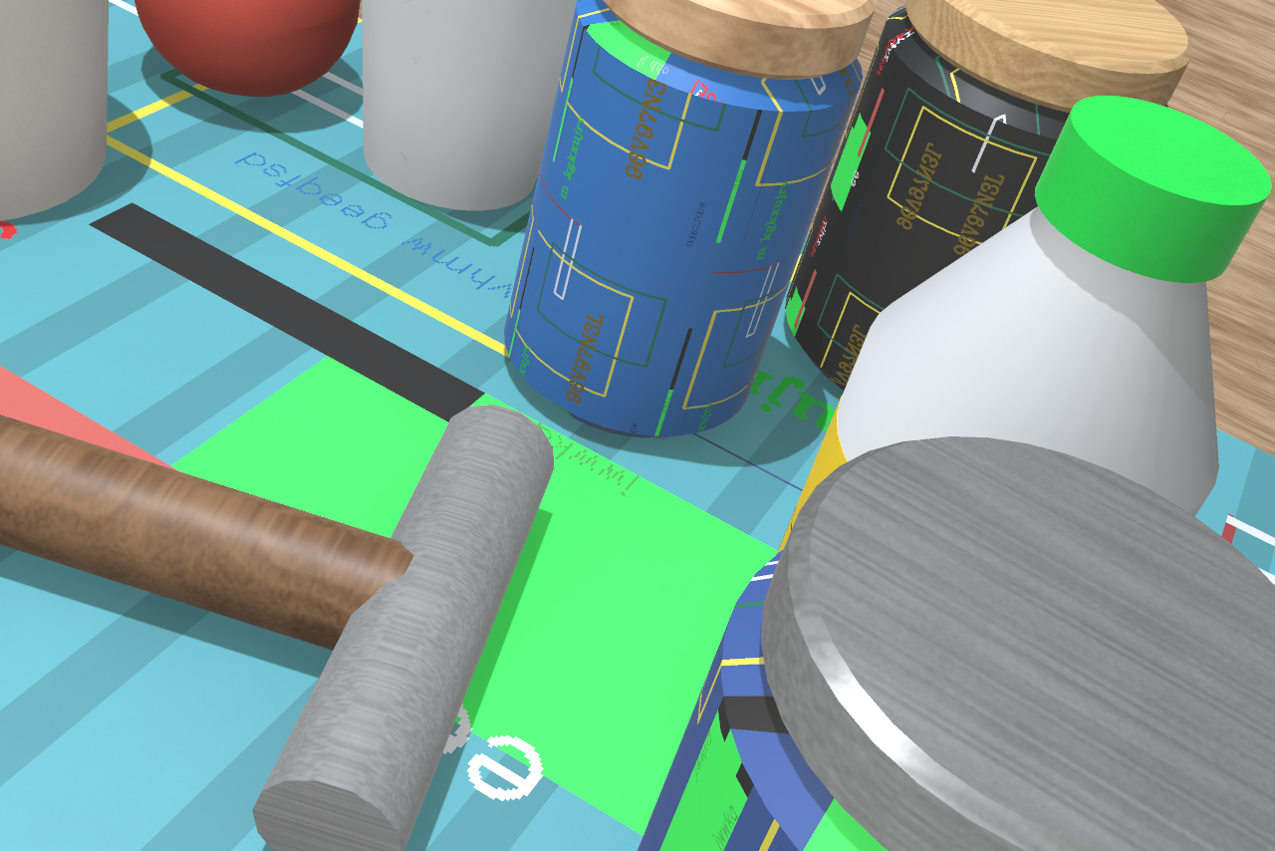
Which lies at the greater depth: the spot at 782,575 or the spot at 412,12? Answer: the spot at 412,12
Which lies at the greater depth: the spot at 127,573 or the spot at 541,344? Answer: the spot at 541,344
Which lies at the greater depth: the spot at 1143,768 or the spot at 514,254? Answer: the spot at 514,254
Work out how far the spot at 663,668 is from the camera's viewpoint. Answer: approx. 31.9 cm
